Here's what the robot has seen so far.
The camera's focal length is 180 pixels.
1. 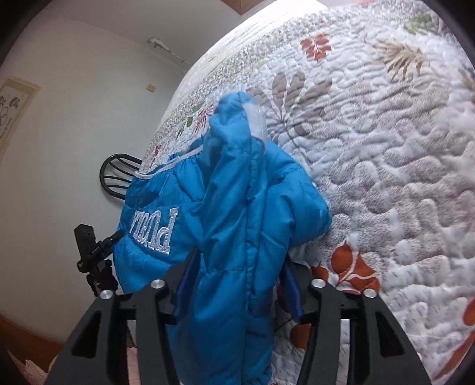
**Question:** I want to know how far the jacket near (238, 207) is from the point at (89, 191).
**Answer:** ~1454 mm

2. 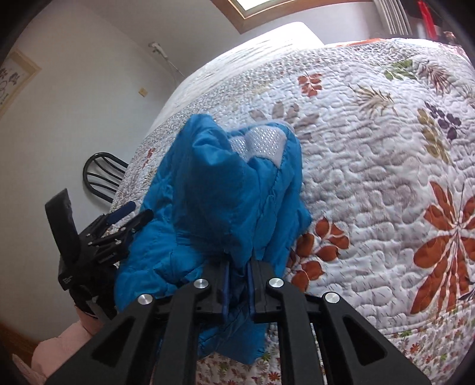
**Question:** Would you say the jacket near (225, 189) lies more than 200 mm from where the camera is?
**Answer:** No

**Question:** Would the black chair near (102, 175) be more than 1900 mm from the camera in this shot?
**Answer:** No

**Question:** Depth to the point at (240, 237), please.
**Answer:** Somewhere near 98 mm.

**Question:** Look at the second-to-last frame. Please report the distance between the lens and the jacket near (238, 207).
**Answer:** 99 mm.

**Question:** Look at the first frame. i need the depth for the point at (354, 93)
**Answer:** It's about 126 mm away.

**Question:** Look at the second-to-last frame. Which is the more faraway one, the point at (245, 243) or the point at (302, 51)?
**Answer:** My answer is the point at (302, 51).

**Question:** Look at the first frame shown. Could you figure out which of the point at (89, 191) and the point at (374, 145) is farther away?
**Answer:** It's the point at (89, 191).

